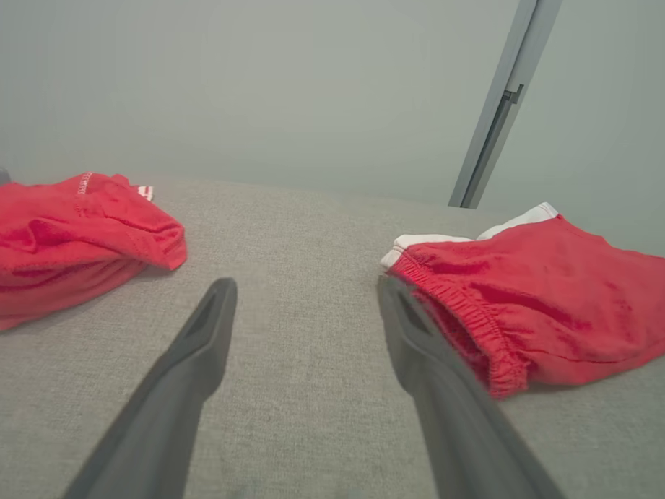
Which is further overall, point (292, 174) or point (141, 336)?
point (292, 174)

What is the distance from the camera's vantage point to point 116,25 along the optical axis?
56.8 centimetres

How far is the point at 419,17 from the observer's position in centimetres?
60.1

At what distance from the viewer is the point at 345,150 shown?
2.319ft

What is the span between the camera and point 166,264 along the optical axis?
0.826 feet

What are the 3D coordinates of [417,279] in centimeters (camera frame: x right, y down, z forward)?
(5.8, 2.1, 24.5)

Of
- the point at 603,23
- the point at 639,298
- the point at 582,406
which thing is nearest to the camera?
the point at 582,406

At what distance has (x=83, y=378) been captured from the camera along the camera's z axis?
0.184 meters

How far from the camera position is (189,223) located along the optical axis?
12.98 inches

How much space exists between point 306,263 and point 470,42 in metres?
0.559

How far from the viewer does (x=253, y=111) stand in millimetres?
657

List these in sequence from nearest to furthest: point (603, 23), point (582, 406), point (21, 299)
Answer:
1. point (21, 299)
2. point (582, 406)
3. point (603, 23)

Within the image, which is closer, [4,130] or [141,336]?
[141,336]

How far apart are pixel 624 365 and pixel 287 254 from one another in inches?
10.00

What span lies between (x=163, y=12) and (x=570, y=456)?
0.743m

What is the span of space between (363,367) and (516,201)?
2.366 feet

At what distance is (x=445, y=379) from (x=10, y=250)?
23.4 cm

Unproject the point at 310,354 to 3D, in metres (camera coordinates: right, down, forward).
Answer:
(-0.013, 0.066, 0.218)

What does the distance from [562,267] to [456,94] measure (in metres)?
0.495

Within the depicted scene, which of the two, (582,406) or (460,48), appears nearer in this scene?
(582,406)

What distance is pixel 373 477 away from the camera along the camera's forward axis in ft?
0.551

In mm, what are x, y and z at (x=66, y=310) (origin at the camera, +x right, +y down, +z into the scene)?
(-173, 40, 219)

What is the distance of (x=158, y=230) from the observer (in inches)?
11.41
